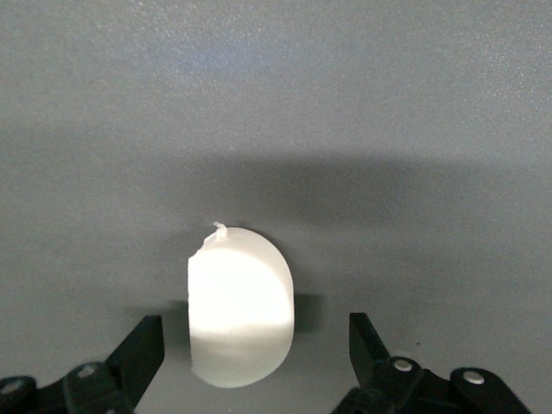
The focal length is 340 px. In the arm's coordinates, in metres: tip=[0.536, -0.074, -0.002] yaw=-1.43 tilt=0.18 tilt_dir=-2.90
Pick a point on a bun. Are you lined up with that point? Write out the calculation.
Bun: pixel (241, 309)
Going straight down, the gripper lands at: (257, 337)
Error right in the picture ≈ -0.003 m
Error up in the picture ≈ 0.033 m
Picture right, in the arm's axes = (cos(yaw), sin(yaw)) = (cos(-1.43), sin(-1.43)) = (0.140, -0.990)
Picture up, in the arm's axes = (-sin(yaw), cos(yaw)) = (0.990, 0.140)
Move = error right × picture right + error up × picture up = -0.003 × (0.140, -0.990) + 0.033 × (0.990, 0.140) = (0.032, 0.008) m
Target = tip + move = (0.536, -0.074) + (0.032, 0.008) = (0.568, -0.066) m
Length of the move = √(0.032² + 0.008²) = 0.033 m
Lined up (within 0.02 m)? 0.033 ≥ 0.02, so no
